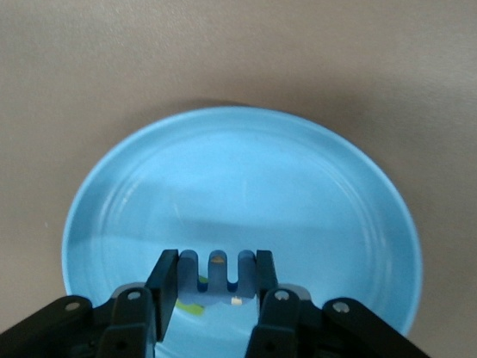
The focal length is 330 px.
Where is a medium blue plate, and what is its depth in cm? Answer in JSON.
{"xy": [231, 179], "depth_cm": 19.4}
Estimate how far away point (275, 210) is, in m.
0.197
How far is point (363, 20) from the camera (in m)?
0.173
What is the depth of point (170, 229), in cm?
20.4
